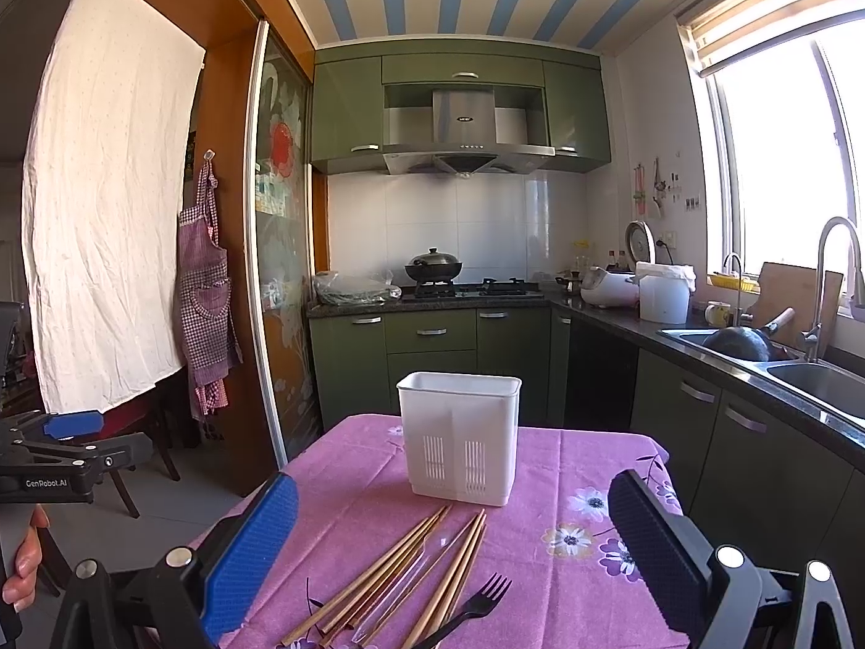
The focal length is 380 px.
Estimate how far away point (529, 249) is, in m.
2.381
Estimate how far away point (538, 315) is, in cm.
194.9
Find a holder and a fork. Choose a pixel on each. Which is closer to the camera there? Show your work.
Holder: at (459, 437), depth ≈ 44.9 cm
Fork: at (446, 628), depth ≈ 28.7 cm
Depths: 28.7 < 44.9
Closer to the camera: fork
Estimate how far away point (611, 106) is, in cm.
172.9
